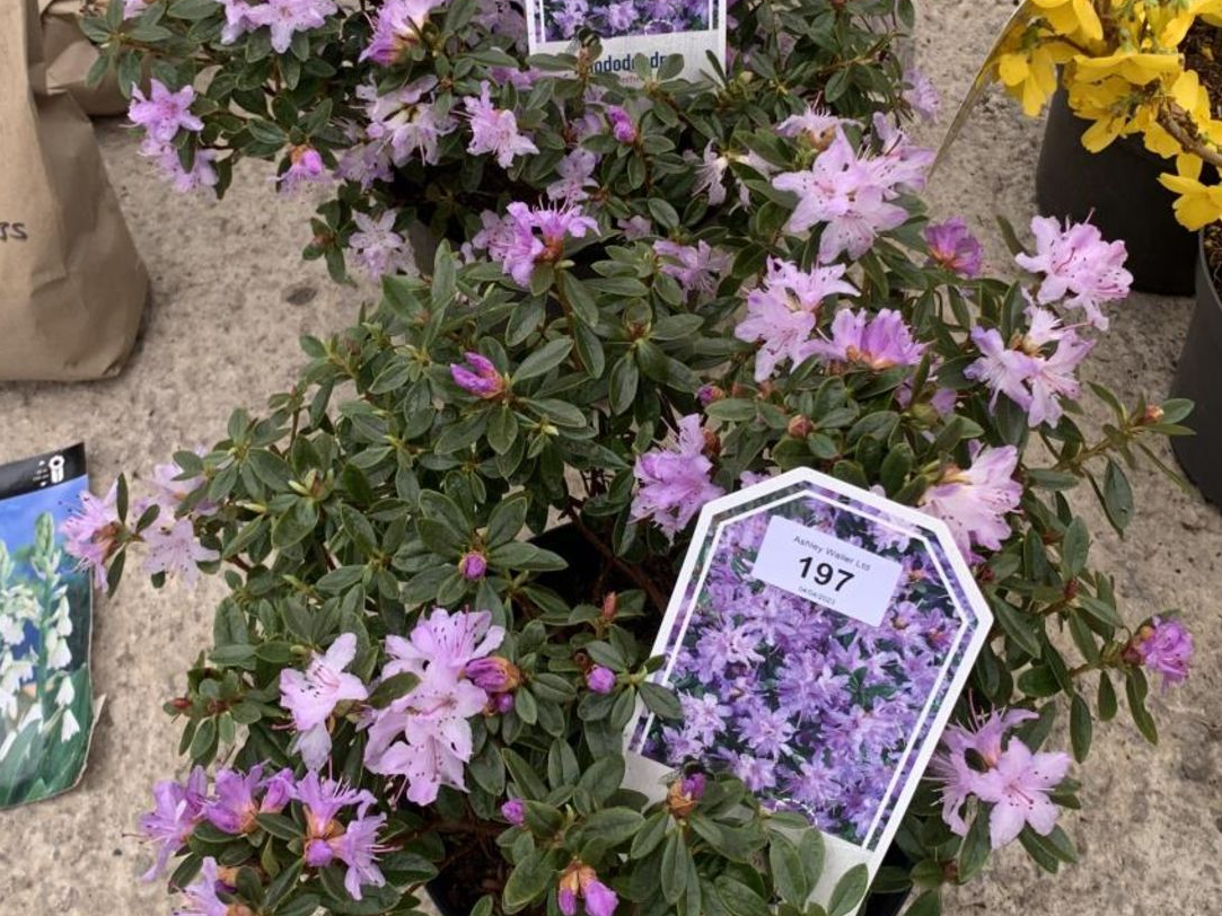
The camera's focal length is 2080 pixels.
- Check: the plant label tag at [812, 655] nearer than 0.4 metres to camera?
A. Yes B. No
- B. No
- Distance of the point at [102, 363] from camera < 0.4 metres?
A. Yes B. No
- B. No
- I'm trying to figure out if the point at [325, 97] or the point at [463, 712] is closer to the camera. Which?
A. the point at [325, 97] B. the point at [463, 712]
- B. the point at [463, 712]
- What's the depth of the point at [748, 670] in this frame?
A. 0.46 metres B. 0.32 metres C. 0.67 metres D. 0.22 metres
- C. 0.67 metres
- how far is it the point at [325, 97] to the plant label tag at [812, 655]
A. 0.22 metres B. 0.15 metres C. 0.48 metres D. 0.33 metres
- D. 0.33 metres
